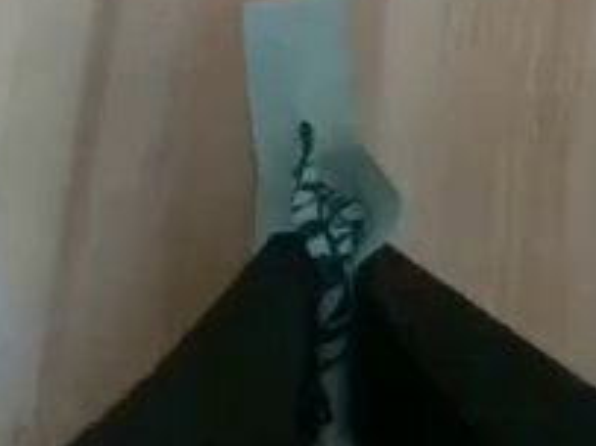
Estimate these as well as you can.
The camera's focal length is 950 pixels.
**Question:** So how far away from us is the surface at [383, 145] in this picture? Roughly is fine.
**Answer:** 10 centimeters.

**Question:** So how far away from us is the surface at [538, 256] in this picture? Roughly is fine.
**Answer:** 10 centimeters.

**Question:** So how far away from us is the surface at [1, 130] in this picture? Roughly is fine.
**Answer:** 10 centimeters.

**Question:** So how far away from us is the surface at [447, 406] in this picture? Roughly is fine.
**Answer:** 7 centimeters.

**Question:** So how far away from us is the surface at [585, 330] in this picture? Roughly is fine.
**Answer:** 11 centimeters.

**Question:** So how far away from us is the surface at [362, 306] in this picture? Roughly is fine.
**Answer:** 9 centimeters.

